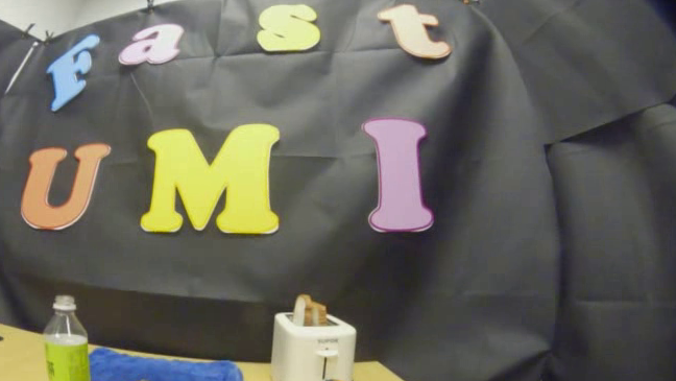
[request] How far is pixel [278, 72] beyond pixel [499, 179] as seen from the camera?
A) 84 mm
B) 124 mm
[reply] B) 124 mm
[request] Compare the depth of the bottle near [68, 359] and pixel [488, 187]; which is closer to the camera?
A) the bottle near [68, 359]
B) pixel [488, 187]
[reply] A) the bottle near [68, 359]
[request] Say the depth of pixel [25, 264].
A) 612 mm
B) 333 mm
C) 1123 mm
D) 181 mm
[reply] A) 612 mm
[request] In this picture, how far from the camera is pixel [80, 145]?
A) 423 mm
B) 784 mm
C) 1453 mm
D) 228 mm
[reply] B) 784 mm
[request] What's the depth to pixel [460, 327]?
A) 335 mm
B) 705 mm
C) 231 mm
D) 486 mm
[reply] B) 705 mm
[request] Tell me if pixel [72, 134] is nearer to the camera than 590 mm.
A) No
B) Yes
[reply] A) No
